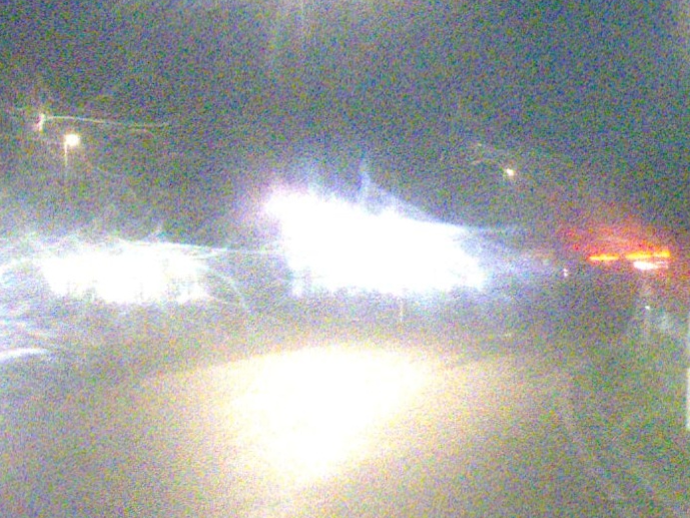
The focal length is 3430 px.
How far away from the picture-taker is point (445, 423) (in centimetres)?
6907

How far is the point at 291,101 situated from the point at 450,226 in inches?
159

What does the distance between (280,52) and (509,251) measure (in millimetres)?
6085

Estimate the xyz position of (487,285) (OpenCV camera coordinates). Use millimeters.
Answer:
(2864, 516, 69036)

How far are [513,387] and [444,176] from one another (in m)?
4.41

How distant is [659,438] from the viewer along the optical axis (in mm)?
28255

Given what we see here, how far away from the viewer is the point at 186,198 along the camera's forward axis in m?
69.1

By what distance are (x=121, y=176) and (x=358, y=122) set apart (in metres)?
4.86

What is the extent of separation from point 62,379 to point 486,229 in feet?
99.2

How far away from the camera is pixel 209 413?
68964 millimetres

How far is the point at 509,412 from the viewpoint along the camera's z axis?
69.0m

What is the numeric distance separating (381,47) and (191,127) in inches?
161

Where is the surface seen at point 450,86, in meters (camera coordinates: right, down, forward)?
(2.11, -3.44, 69.04)

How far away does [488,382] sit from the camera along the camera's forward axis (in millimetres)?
69198

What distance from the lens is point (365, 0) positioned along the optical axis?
68.9m

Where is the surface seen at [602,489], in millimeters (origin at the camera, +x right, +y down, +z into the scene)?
(1761, 1565, 23422)

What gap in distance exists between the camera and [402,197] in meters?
69.0

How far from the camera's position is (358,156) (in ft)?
226
